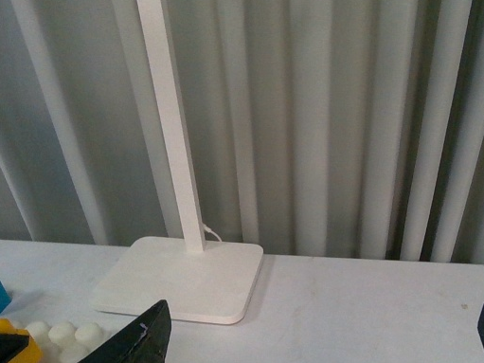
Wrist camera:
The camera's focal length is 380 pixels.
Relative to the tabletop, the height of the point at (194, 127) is 17 cm.
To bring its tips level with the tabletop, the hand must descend 26 cm.
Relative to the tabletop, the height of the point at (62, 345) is 3 cm.
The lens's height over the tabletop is 33 cm.
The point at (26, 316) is 0 cm above the tabletop.
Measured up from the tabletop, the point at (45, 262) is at 0 cm.
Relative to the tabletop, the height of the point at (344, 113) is 20 cm.
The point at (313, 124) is 18 cm above the tabletop.
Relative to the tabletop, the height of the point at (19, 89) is 22 cm.
